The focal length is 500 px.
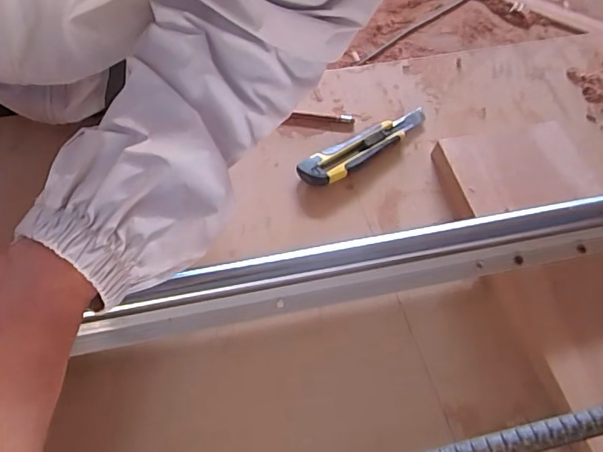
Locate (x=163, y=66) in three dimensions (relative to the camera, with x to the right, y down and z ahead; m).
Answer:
(-0.084, -0.098, 0.289)

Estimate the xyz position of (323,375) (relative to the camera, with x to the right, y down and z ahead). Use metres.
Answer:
(0.018, 0.136, 0.476)

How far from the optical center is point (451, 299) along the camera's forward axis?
0.507m

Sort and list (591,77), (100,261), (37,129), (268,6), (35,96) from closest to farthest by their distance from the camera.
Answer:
(100,261) → (268,6) → (35,96) → (37,129) → (591,77)

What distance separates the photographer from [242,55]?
29.1 centimetres

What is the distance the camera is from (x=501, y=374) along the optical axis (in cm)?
48.3

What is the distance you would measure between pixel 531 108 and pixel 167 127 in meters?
0.508

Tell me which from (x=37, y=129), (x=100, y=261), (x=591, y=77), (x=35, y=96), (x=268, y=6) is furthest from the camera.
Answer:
(x=591, y=77)

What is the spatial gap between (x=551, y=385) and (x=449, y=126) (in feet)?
0.953

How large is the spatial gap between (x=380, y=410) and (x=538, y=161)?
12.59 inches

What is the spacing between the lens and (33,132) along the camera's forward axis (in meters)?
0.529

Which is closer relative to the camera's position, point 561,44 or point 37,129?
point 37,129

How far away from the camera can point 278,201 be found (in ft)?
1.765

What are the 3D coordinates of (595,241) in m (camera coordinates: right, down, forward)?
(0.280, 0.013, 0.510)

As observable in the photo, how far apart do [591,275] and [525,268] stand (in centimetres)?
6.6

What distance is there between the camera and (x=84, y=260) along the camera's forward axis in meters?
0.229

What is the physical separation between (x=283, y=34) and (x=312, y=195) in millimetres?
274

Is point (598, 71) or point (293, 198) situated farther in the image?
point (598, 71)

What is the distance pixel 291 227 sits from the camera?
1.731ft

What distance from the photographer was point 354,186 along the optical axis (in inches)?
21.76

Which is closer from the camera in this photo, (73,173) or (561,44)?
(73,173)

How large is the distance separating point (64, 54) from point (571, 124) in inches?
21.83

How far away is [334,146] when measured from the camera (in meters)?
0.558
